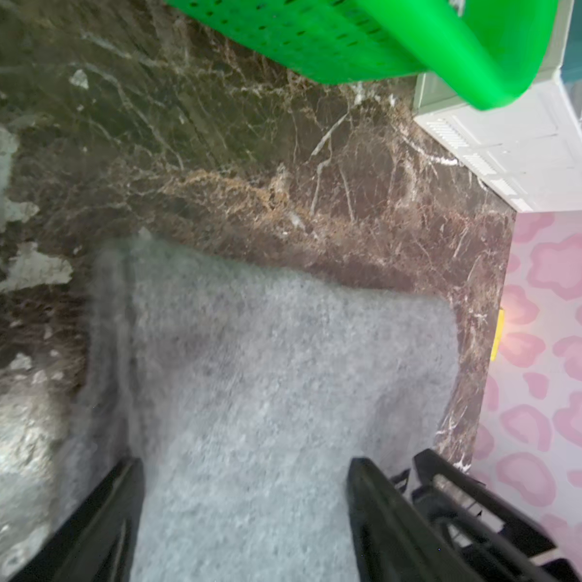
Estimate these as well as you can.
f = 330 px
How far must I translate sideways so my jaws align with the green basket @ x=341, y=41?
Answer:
Right: 4.0 centimetres.
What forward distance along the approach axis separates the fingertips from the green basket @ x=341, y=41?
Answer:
10.5 centimetres.
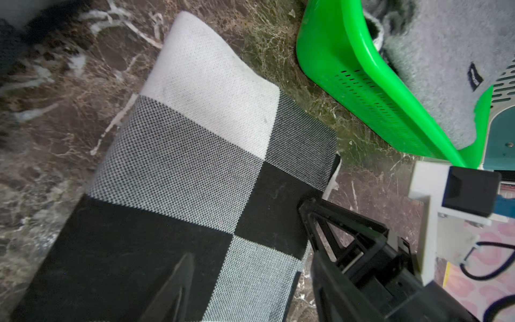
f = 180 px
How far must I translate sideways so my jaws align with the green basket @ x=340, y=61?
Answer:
Right: 8.7 centimetres.
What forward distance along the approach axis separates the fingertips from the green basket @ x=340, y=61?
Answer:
13.6 centimetres.
